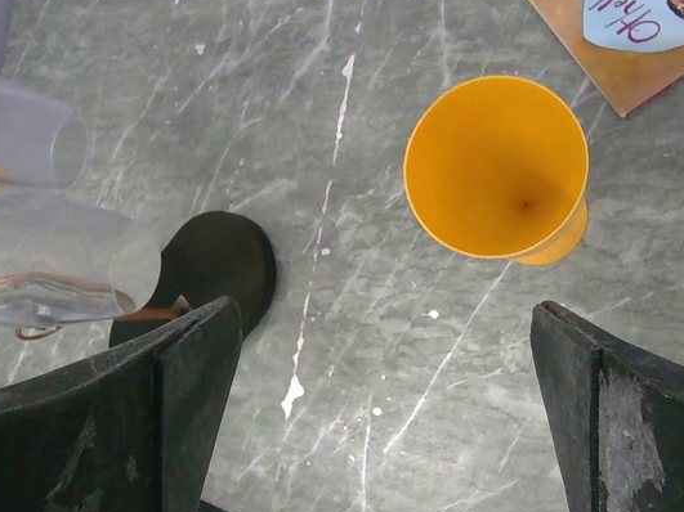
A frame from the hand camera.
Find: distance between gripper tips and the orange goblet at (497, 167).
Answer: I estimate 6.7 inches.
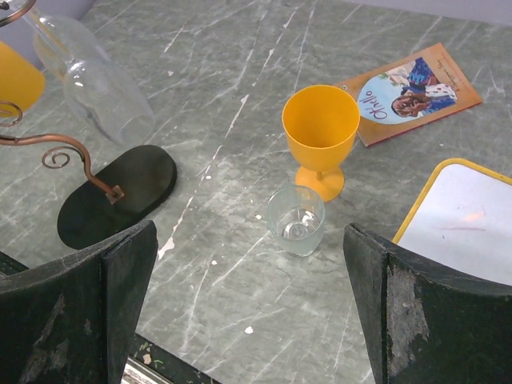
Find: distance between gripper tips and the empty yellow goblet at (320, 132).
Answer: I estimate 11.1 inches.
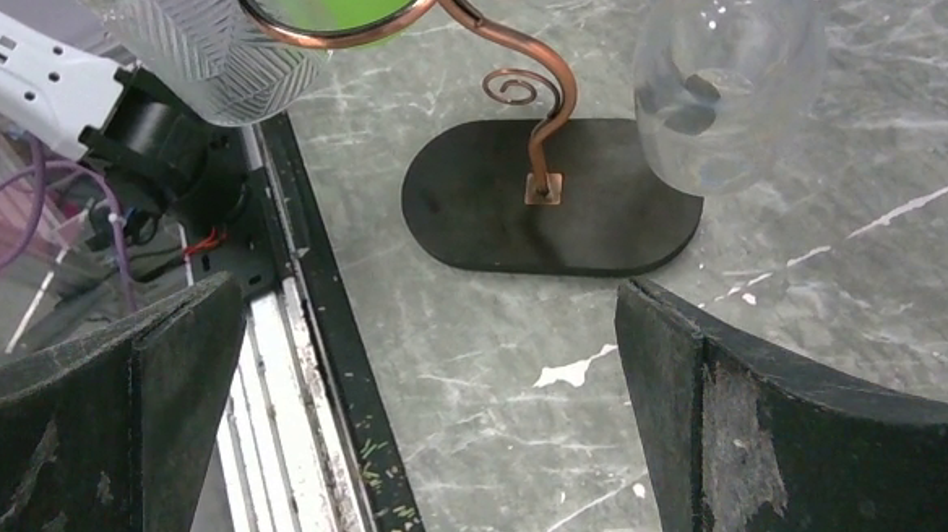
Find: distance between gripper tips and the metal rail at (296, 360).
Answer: I estimate 14.2 inches.
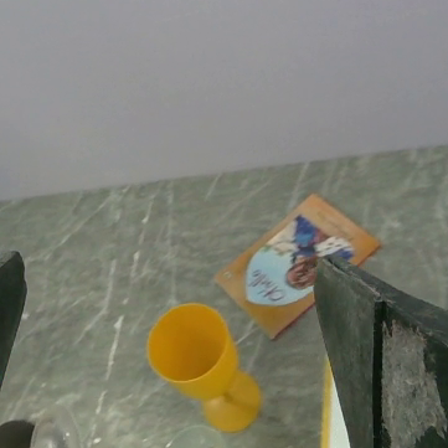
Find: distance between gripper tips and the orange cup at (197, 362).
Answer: I estimate 16.7 inches.
